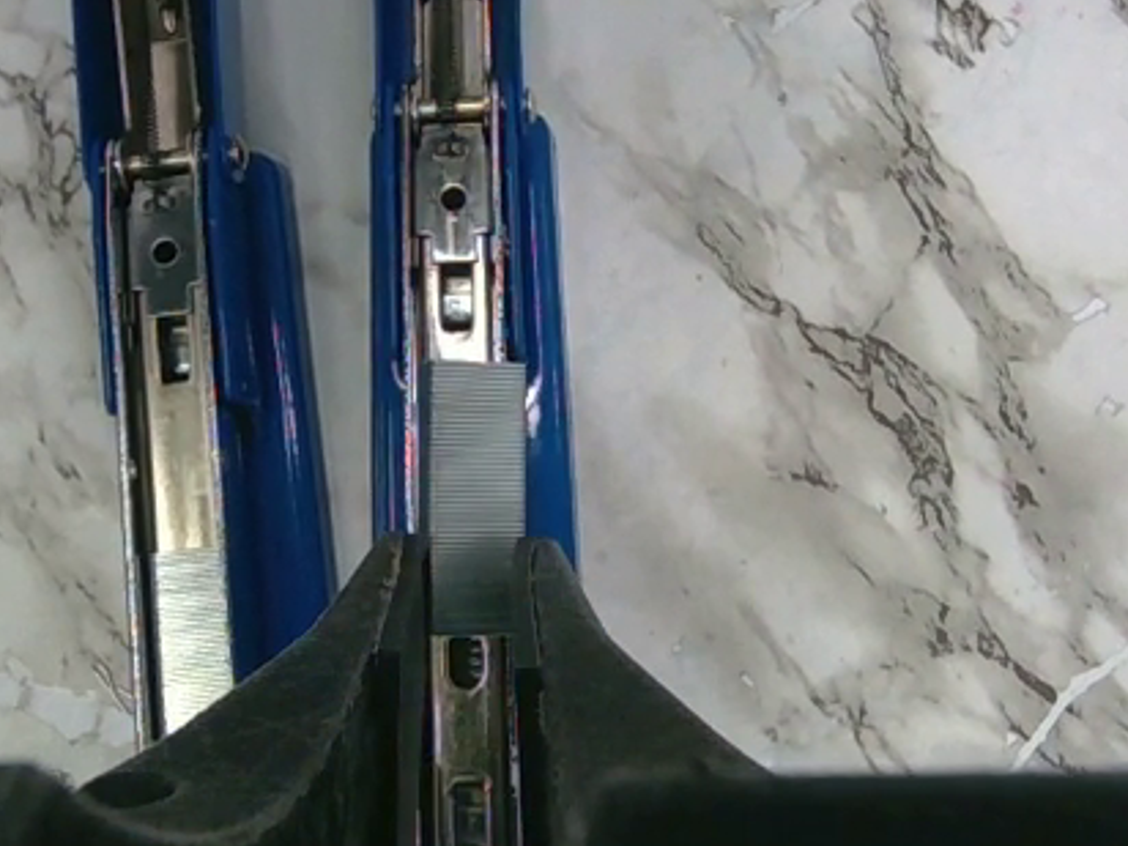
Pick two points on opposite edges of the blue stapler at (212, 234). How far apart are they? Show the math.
Real span ≈ 3.4 cm
Opposite edges: (95, 244), (294, 228)
Span in pixels = √((294 - 95)² + (244 - 228)²) = 200 px
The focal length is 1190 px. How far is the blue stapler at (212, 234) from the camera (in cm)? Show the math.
Depth = focal length × real span / span in pixels = 1190 × 3.4 / 200 = 20.2 cm
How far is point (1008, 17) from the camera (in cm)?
21.2
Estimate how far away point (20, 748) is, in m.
0.207
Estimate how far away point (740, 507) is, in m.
0.205
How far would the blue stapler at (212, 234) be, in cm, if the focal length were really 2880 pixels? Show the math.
Depth = focal length × real span / span in pixels = 2880 × 3.4 / 200 = 49.0 cm
